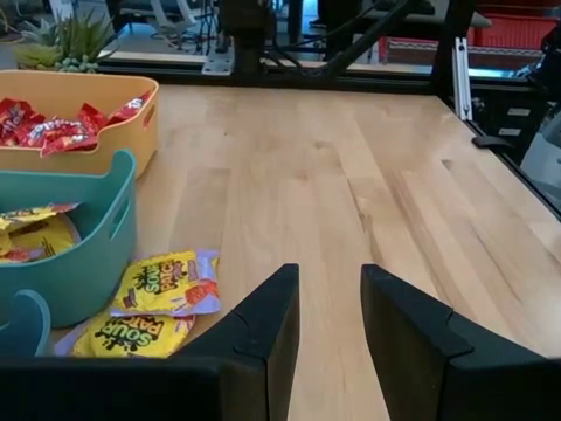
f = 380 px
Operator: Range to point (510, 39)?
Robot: Approximately 299.3cm.
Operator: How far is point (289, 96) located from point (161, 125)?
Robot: Approximately 23.2cm.
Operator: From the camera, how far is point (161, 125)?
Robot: Approximately 55.2cm.
